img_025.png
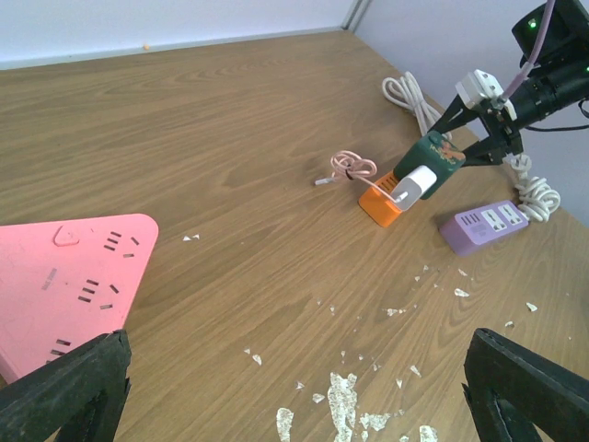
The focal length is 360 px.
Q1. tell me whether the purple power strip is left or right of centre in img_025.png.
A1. right

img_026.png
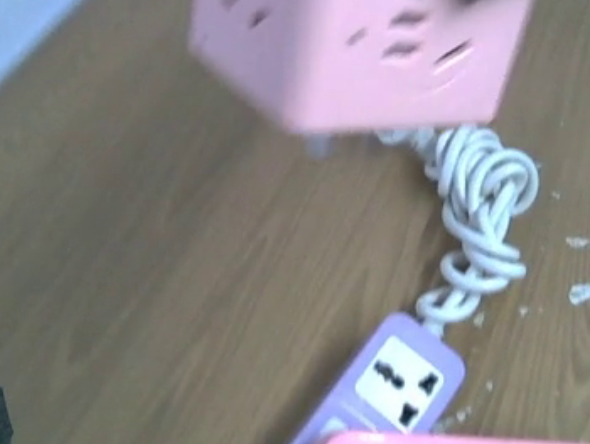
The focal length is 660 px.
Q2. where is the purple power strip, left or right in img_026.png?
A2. right

